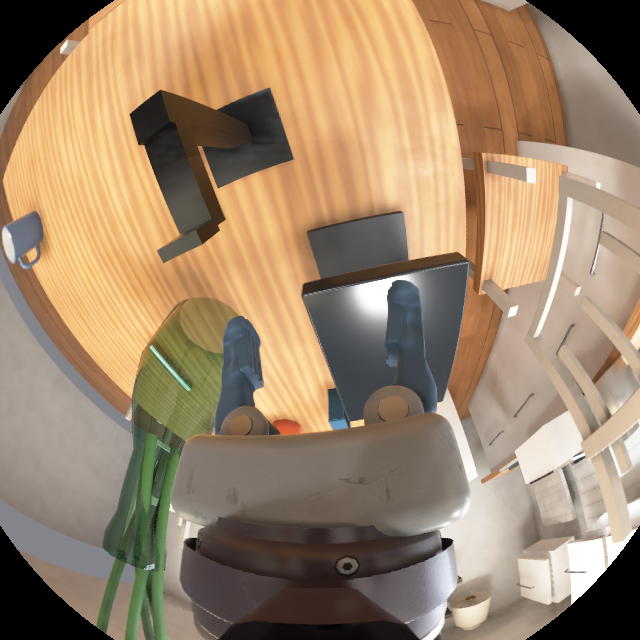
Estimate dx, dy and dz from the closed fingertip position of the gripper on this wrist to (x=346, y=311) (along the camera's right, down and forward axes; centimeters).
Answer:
(1.7, -0.2, 2.0)

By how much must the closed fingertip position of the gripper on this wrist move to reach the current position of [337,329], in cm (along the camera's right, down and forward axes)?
(1.2, 1.0, 3.0)

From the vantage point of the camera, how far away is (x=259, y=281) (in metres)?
0.317

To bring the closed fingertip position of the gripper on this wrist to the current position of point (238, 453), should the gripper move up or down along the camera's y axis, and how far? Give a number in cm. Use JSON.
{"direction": "down", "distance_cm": 3.5}

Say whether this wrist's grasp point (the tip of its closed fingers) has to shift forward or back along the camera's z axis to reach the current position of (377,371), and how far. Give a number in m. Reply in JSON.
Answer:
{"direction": "forward", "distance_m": 0.058}

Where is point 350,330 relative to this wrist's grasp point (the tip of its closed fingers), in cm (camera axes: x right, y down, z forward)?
(2.1, 1.1, 3.0)

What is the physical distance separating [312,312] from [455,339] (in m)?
0.116

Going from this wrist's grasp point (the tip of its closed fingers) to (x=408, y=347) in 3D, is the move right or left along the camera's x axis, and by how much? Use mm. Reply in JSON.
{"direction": "right", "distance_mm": 33}

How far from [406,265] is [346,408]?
152 millimetres

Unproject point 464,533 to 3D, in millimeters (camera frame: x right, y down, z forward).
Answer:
(1508, 2229, 1286)

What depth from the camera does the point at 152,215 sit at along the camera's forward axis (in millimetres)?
243

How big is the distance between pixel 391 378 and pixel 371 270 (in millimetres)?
100

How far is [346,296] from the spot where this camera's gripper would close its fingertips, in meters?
0.024

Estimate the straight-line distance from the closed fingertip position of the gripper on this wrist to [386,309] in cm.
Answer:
4.8

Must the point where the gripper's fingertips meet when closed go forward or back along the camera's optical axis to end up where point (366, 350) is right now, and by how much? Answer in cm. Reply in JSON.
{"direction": "forward", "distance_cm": 4.2}

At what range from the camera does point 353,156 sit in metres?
0.214

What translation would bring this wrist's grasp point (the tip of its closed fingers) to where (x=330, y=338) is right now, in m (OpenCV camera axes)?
(0.008, 0.016, 0.035)

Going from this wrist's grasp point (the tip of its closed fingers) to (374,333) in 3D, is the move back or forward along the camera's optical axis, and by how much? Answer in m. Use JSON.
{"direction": "forward", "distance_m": 0.032}

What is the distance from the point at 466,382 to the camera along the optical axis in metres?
1.822

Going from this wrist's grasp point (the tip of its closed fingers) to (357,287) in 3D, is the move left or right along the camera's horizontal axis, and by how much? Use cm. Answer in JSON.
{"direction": "right", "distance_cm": 2.3}
